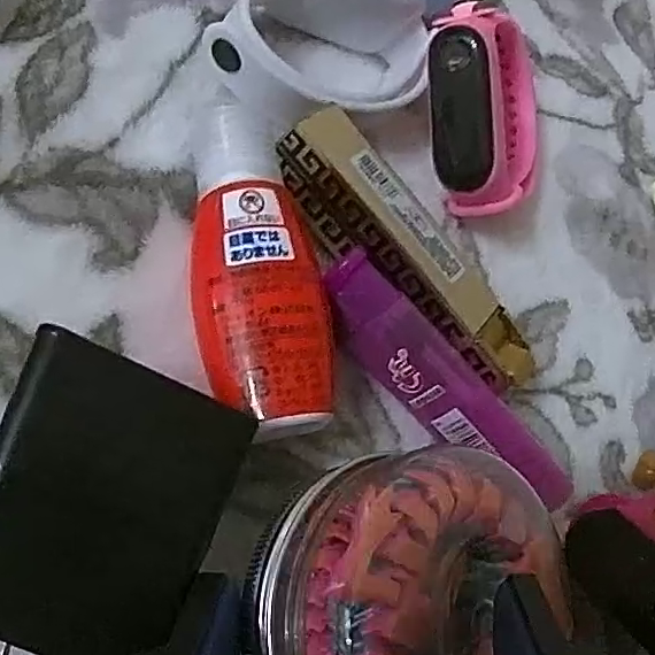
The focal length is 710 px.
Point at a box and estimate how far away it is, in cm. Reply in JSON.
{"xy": [353, 200], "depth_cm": 15.6}
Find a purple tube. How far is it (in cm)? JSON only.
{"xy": [385, 330], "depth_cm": 15.7}
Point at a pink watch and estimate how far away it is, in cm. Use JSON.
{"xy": [480, 85], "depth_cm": 16.5}
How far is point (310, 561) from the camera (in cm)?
11.2
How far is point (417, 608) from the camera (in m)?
0.115
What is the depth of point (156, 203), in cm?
15.1
